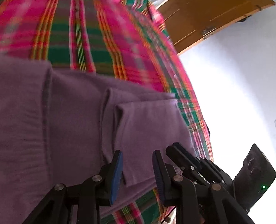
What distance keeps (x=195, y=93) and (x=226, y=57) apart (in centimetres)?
112.6

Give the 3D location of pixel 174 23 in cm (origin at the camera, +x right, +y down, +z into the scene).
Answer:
(46.9, -116.6, 132.0)

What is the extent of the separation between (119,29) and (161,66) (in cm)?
16.0

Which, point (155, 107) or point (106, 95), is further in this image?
point (155, 107)

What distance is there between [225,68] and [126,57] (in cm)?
135.3

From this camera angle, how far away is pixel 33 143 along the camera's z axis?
9.3cm

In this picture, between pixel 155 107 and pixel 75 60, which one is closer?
pixel 75 60

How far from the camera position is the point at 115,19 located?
30.2cm

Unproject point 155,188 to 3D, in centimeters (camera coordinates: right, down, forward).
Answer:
(2.9, 12.3, 17.9)

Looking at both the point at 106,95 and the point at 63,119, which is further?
the point at 106,95

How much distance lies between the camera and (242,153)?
1.012 meters

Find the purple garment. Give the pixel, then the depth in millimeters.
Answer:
[56,124], 121 millimeters

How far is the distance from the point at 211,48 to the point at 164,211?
5.245 feet

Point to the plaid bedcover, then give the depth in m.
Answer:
[90, 43], 0.206 m

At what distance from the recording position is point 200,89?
1377mm

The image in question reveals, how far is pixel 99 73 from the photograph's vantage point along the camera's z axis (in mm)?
195

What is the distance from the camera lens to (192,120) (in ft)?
1.160

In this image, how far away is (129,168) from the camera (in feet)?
0.512

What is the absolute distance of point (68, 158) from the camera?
0.117 metres
